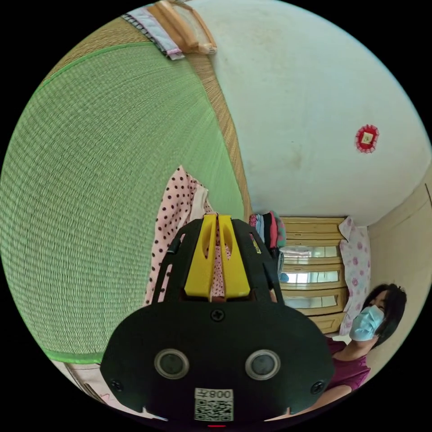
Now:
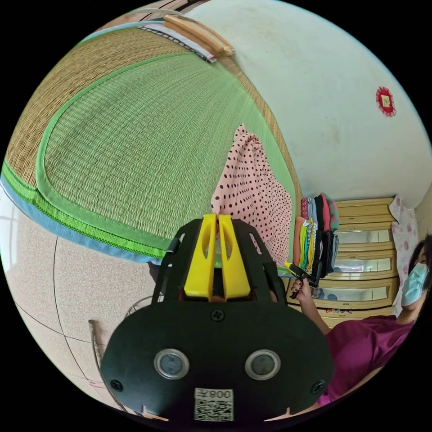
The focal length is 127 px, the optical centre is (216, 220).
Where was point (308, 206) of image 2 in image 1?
[256, 223]
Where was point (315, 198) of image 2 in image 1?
[264, 215]
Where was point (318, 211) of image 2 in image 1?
[266, 229]
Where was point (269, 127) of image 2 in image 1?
[226, 147]
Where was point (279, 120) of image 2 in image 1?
[241, 137]
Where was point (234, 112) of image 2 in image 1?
[178, 139]
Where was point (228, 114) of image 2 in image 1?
[166, 146]
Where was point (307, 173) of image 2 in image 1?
[259, 191]
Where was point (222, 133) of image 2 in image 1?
[144, 189]
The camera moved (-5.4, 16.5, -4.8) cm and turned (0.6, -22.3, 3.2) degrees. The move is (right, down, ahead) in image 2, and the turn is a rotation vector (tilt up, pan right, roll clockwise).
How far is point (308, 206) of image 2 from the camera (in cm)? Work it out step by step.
Match in image 1: (256, 223)
Lens distortion: too large to triangulate
Estimated depth ≈ 123.0 cm
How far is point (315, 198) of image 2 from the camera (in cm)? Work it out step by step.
Match in image 1: (264, 215)
Lens distortion: too large to triangulate
Estimated depth ≈ 122.5 cm
